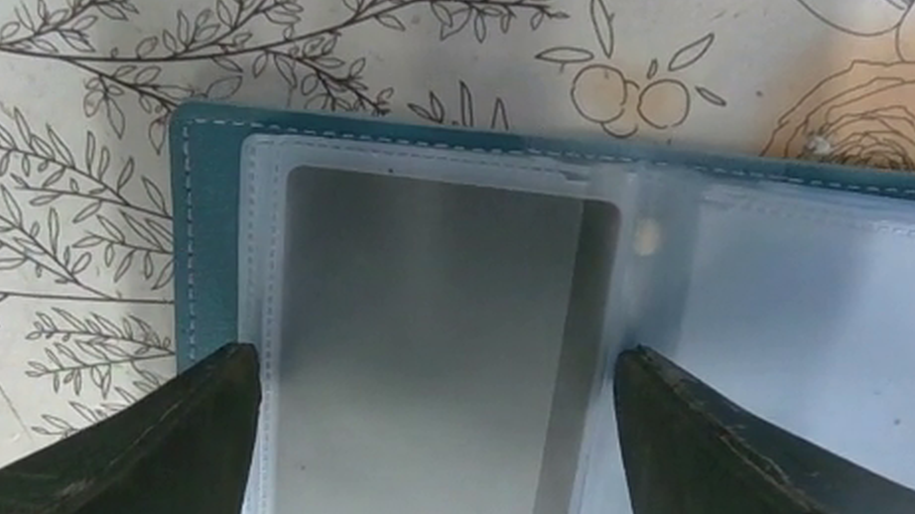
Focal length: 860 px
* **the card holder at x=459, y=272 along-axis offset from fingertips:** 10 millimeters
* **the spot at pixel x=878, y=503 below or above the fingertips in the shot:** below
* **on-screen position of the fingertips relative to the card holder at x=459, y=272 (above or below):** below
